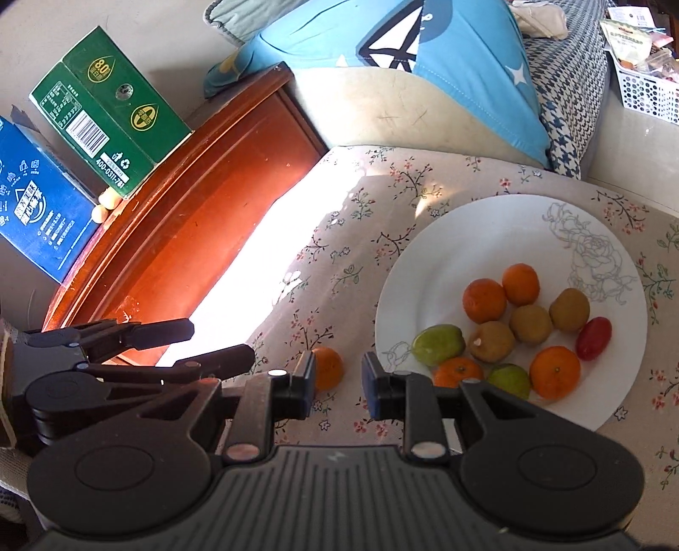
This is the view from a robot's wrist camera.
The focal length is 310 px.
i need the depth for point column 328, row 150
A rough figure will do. 19in
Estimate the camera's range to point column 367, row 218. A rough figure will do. 13in
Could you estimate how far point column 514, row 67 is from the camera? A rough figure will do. 7in
